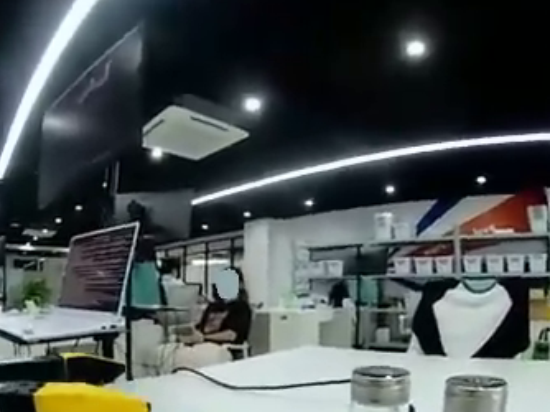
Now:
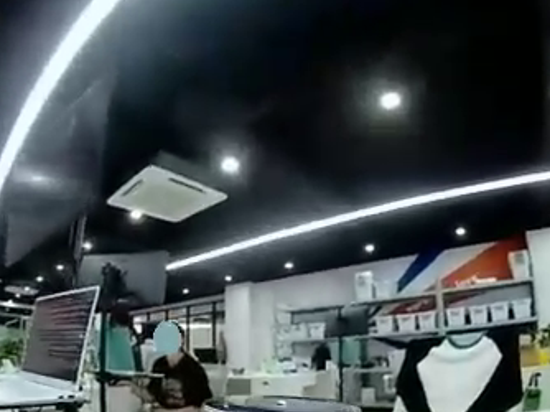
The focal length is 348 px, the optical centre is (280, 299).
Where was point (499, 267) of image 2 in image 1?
[518, 219]
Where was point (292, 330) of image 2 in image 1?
[310, 266]
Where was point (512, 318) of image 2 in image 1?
[528, 272]
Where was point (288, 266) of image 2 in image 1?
[308, 204]
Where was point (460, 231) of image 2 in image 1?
[481, 180]
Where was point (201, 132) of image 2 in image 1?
[223, 75]
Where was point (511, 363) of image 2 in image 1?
[520, 312]
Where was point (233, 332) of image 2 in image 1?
[251, 267]
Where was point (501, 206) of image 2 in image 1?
[522, 160]
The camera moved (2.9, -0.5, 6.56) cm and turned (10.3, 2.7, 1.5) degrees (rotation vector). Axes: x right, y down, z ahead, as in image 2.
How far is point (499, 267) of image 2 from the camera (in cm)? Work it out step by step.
In image 1: (518, 219)
Lens distortion: too large to triangulate
Depth by eye ≈ 426.9 cm
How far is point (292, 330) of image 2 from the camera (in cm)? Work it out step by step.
In image 1: (310, 266)
Lens distortion: small
Without the rotation = (310, 266) rotated by (-10.3, -2.7, -1.5) degrees = (293, 328)
Shift in y = 328 - 330 = -2 px, too small to triangulate
Depth by eye ≈ 553.5 cm
